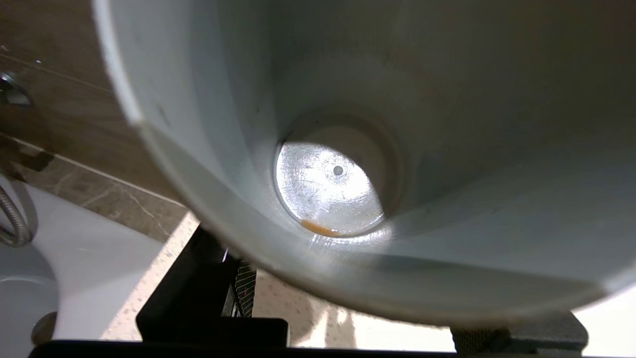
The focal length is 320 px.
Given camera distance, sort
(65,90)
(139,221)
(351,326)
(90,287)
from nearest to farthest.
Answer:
(351,326), (65,90), (90,287), (139,221)

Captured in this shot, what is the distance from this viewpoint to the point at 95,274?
483 millimetres

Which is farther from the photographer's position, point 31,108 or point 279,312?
point 31,108

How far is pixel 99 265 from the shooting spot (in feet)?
1.61

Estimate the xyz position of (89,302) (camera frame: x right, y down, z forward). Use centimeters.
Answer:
(-33.0, 17.4, 46.2)

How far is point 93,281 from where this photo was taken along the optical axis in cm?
47.8

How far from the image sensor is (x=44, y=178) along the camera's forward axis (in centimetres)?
59.1

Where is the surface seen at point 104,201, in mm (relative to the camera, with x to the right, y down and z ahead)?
(-383, 34, 575)

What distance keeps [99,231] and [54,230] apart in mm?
72

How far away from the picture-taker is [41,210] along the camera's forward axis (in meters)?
0.53

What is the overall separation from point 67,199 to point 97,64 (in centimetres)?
35.4

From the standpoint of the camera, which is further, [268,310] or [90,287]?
[90,287]

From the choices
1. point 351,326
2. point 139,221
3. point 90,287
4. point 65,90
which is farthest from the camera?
point 139,221

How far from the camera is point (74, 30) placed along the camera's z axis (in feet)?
1.00

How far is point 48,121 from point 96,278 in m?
0.26

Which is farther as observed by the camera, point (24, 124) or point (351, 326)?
point (24, 124)

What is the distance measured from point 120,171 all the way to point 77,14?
34.6 centimetres

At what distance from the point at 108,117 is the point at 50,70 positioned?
7.6 centimetres

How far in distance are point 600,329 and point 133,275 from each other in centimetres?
55.0

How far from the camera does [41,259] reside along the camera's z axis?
0.50 m

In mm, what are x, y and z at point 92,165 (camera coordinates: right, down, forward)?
(-416, -32, 593)

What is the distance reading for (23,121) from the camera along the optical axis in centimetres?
53.4

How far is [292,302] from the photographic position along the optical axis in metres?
0.24
